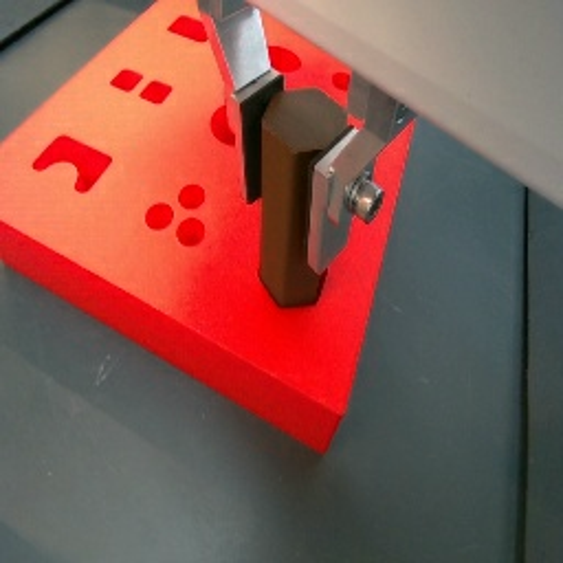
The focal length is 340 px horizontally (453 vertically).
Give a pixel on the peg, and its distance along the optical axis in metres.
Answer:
[293,221], 0.136 metres

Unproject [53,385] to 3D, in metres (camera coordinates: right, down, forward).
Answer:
(-0.122, 0.043, 0.188)

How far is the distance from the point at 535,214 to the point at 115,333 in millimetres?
302

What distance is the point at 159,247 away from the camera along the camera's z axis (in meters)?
0.171

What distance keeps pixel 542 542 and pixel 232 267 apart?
0.172 metres

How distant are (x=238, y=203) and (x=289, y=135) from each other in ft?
0.232

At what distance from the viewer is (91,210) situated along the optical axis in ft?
0.590

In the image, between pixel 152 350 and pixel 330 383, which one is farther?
pixel 152 350

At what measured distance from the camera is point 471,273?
9.42 inches

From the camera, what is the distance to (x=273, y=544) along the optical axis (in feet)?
0.528

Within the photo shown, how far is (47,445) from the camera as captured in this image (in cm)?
17.4

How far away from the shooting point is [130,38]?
25.6 centimetres

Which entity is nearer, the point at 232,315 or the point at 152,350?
the point at 232,315

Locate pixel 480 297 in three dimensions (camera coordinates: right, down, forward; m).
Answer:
(0.139, 0.008, 0.230)

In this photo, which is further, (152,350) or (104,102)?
(104,102)

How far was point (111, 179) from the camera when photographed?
0.190 metres

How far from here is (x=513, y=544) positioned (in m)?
0.166

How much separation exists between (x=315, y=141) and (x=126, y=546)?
0.517 ft
